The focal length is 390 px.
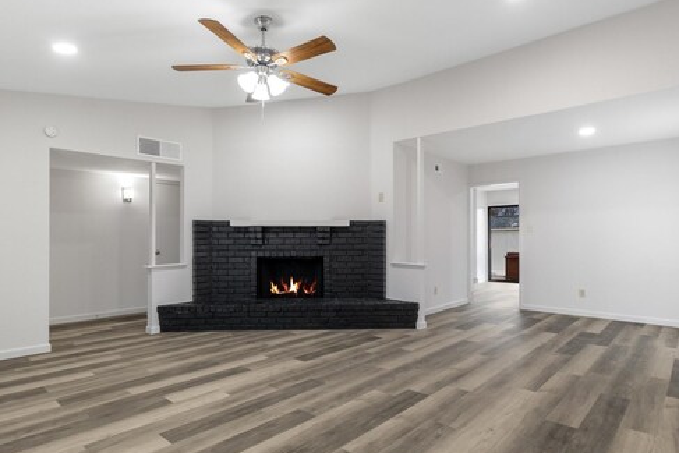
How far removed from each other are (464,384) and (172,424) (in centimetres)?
203

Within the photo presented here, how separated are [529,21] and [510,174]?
10.1 ft

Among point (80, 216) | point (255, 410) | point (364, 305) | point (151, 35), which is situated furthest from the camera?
point (80, 216)

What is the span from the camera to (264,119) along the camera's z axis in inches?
210

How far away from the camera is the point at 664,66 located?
3065 mm

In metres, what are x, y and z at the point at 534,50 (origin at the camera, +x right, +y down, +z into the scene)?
(1.87, -1.68, 3.72)

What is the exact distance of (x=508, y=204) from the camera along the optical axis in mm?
9912

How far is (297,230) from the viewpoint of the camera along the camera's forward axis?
5.23m

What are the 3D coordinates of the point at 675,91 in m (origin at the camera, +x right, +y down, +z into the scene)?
(2.71, -1.09, 3.11)

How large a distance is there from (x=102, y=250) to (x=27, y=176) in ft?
6.48

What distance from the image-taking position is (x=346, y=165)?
5.29 meters

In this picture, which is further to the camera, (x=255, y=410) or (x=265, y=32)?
(x=265, y=32)

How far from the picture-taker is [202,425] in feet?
7.59

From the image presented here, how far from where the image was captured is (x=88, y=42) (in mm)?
3384

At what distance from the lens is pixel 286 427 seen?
226cm

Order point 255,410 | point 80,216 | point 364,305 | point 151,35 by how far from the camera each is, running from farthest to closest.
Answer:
point 80,216
point 364,305
point 151,35
point 255,410

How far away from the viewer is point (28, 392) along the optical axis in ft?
9.64

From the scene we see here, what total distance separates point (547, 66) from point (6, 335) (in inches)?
233

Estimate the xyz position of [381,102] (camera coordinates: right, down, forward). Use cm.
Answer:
(55, -164, 516)

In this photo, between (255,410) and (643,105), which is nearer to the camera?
(255,410)

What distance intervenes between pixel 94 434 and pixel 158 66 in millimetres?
3287

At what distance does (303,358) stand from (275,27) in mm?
2916
